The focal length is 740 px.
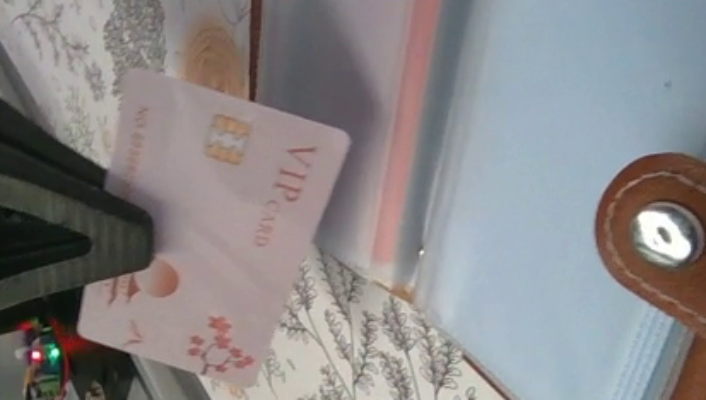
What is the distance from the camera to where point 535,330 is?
150 millimetres

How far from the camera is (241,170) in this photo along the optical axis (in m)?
0.175

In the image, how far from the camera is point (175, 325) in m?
0.198

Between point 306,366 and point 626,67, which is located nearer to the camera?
point 626,67

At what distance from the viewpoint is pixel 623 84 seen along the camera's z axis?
12.8cm

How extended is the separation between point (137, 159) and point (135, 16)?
13.3 cm

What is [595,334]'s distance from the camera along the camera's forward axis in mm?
138

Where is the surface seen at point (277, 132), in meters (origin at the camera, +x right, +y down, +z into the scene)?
(-0.018, -0.015, 0.170)

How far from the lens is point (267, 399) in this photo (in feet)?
0.870

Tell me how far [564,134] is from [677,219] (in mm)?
34

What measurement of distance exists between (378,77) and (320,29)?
2.3 centimetres

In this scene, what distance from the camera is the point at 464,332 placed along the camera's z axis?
0.553 ft

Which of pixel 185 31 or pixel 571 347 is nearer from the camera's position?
pixel 571 347

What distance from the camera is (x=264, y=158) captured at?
0.569 feet

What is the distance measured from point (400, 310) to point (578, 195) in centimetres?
7.9

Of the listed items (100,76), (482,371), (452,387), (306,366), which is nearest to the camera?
(482,371)

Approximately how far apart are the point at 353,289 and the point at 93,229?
79 mm

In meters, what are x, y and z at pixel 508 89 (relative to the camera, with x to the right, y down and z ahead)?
(0.029, -0.021, 0.150)

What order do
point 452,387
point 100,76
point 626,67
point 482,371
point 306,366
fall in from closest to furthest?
point 626,67, point 482,371, point 452,387, point 306,366, point 100,76

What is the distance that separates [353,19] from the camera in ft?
0.587

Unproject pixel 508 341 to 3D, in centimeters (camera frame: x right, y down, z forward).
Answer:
(3.1, 2.9, 15.7)

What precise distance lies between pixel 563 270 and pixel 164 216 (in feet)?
0.310

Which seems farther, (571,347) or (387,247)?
(387,247)
